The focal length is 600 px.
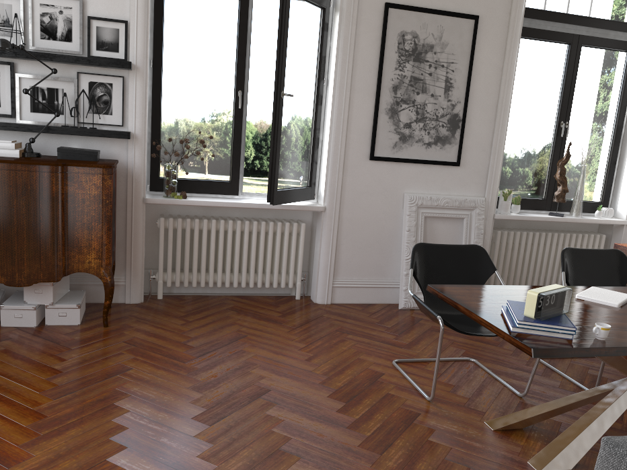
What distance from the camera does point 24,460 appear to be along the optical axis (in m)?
2.65

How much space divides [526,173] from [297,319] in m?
2.90

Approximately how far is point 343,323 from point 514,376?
145cm

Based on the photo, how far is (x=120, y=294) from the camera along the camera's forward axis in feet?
16.4

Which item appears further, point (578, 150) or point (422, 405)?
point (578, 150)

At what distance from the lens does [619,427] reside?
3.48 metres

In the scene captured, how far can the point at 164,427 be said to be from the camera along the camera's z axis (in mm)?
3049

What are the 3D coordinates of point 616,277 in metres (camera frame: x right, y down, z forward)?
(2.25, 0.32, 4.43)

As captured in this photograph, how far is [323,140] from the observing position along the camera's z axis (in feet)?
17.6

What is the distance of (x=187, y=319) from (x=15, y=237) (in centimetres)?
140

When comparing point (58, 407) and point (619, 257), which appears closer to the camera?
point (58, 407)

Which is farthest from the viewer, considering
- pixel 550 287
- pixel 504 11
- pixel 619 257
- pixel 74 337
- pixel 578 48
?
pixel 578 48

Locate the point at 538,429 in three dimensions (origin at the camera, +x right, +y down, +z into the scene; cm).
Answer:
(128, 111, 337)

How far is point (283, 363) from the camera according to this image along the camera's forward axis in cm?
401

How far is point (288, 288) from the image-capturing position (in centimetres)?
576

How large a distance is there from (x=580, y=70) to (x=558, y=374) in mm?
3334

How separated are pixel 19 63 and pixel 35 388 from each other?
99.5 inches

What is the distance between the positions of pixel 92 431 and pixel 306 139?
10.3ft

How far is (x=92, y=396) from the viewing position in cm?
332

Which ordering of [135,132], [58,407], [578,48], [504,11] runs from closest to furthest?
1. [58,407]
2. [135,132]
3. [504,11]
4. [578,48]

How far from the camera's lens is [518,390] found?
3880mm

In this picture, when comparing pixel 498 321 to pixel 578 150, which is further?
pixel 578 150

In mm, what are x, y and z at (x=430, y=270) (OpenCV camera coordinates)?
(789, 242, 4033)
